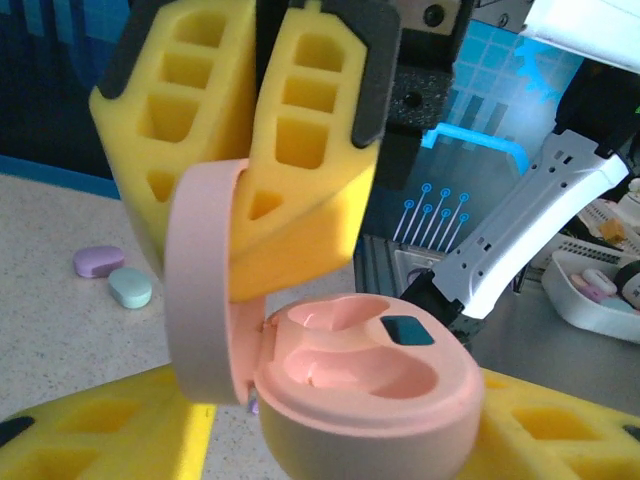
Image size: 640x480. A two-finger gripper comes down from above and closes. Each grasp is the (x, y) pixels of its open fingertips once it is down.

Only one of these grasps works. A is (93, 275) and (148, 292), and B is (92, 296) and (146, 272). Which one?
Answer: B

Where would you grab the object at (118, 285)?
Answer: [[105, 302], [153, 283]]

